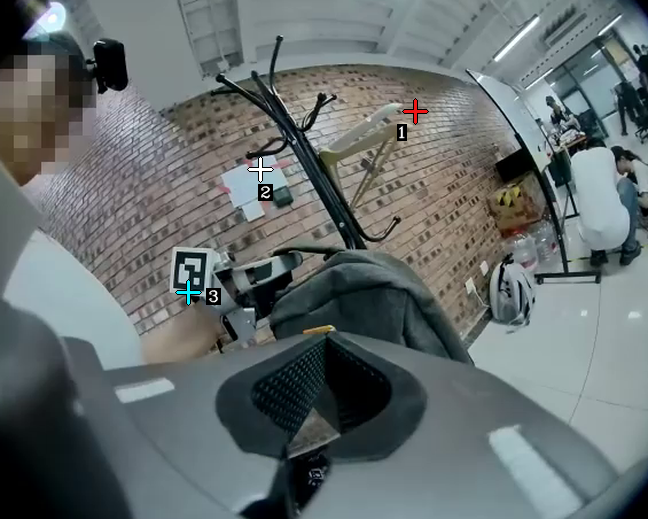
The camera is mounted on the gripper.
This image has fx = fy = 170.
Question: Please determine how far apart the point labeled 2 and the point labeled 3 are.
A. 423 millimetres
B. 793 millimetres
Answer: B

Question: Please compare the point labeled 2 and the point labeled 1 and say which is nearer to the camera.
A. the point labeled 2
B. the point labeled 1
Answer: A

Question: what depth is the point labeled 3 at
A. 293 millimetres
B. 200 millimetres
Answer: B

